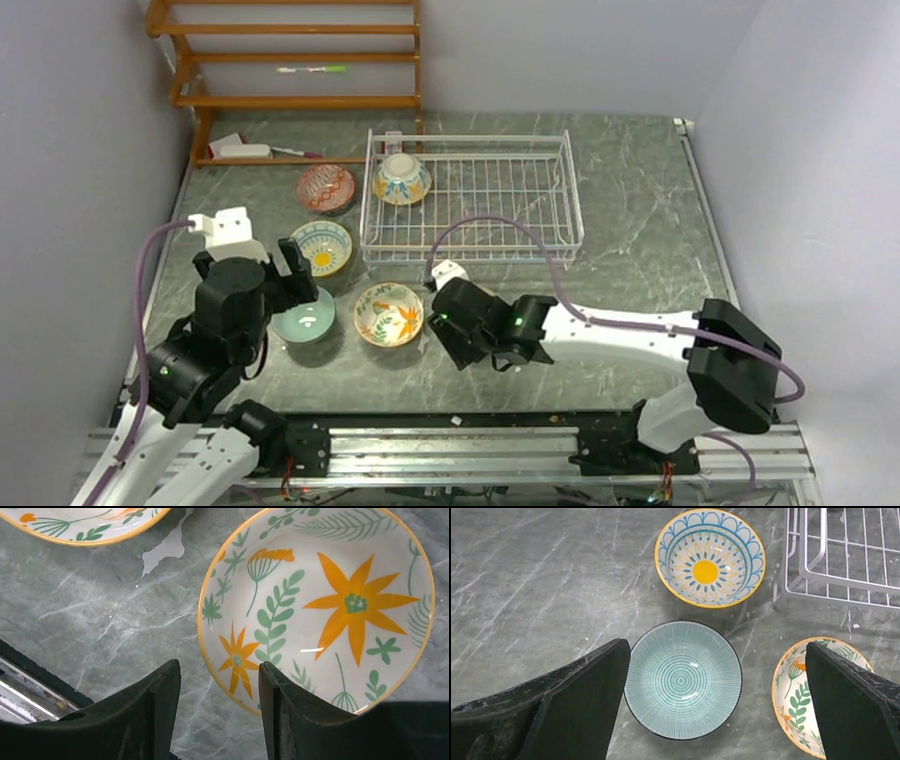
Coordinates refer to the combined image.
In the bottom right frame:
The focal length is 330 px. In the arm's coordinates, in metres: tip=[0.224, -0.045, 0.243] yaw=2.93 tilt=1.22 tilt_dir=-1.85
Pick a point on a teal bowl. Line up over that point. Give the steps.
Teal bowl: pixel (682, 678)
Going straight down, the gripper lands at: (683, 693)
Error right in the image ≈ -0.002 m
Error up in the image ≈ 0.015 m
Image right, in the arm's axes = (cos(yaw), sin(yaw)) = (cos(2.93), sin(2.93)) = (-0.978, 0.210)
Image up, in the arm's axes = (-sin(yaw), cos(yaw)) = (-0.210, -0.978)
Move = error right · image right + error up · image up = -0.002 · (-0.978, 0.210) + 0.015 · (-0.210, -0.978) = (-0.001, -0.015) m
New position = tip + move = (0.224, -0.045) + (-0.001, -0.015) = (0.223, -0.060) m
Distance to move = √((-0.001)² + (-0.015)²) = 0.015 m
Lined up already (within 0.02 m)? 0.015 < 0.02, so yes
